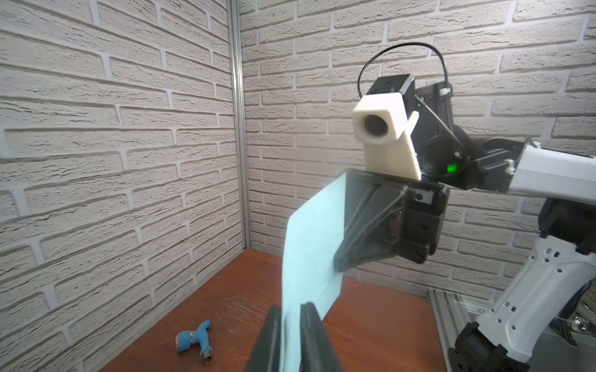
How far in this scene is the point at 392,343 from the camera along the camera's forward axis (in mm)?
515

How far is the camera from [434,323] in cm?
57.2

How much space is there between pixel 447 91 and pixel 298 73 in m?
0.553

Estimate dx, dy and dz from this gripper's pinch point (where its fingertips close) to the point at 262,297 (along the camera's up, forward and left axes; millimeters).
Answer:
(-261, 556, 98)

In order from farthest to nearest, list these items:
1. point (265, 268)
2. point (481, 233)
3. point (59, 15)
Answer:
point (265, 268)
point (481, 233)
point (59, 15)

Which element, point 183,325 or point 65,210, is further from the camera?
point 183,325

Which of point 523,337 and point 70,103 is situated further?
point 70,103

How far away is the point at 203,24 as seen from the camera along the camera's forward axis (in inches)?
25.37

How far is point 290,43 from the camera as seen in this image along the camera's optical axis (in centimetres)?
68.7

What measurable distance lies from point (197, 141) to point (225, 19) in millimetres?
412

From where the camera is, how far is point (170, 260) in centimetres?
62.9

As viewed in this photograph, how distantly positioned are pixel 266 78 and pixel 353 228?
71.7 cm

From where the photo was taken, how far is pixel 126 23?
0.466 metres

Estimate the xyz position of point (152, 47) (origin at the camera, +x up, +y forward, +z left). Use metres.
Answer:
(0.335, 0.520, 0.352)

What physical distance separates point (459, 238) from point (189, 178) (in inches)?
33.13

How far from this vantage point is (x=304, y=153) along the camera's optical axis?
29.76 inches

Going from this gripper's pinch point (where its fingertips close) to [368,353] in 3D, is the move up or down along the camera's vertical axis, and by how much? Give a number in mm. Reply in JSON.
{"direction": "down", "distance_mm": 311}

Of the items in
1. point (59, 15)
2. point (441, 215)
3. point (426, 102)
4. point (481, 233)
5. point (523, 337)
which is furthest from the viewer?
point (481, 233)

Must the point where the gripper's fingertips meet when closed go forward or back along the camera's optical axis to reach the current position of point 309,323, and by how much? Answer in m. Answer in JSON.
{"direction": "back", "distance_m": 0.019}

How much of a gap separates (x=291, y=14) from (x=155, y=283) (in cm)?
86.9

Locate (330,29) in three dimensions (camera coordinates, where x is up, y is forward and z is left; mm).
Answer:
(455, 626, -111)

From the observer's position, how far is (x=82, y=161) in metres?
0.425

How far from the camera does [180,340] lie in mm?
491

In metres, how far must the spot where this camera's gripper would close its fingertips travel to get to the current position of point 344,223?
0.102

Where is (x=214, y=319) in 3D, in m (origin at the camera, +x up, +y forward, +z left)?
(-0.333, 0.574, 0.218)

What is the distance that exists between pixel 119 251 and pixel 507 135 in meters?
0.993

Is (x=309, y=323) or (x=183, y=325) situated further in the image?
(x=183, y=325)
